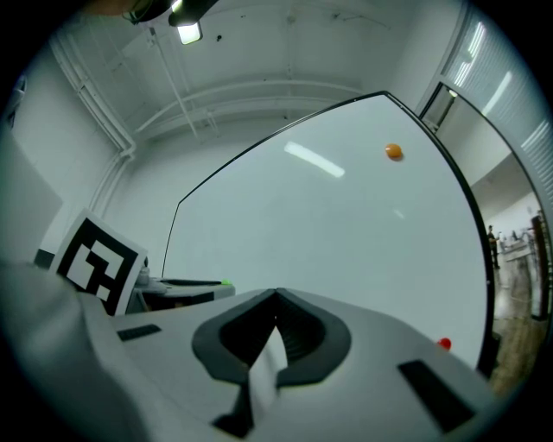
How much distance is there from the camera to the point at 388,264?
0.14m

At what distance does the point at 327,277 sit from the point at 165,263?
0.89 m

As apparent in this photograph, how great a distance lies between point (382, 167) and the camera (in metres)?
0.18

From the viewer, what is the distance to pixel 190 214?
57.4 cm

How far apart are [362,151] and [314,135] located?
140 mm

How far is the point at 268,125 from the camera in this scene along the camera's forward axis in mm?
1744

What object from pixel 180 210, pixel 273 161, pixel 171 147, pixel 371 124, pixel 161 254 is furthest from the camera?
pixel 171 147

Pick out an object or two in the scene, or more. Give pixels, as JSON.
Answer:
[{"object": "orange magnet", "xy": [392, 152]}]

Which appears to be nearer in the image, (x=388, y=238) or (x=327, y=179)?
(x=388, y=238)

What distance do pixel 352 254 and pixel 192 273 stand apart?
0.49 meters

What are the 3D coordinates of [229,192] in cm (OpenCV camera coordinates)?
(-16.2, -9.9, 41.7)

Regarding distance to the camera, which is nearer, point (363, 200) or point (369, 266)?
point (369, 266)

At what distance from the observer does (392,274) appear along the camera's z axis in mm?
131

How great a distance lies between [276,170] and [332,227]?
20.8 centimetres

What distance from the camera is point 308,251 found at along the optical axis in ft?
0.69

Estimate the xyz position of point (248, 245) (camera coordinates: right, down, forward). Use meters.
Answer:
(-0.066, 0.054, 0.286)

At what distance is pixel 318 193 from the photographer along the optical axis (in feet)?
0.77

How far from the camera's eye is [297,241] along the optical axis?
0.23 m
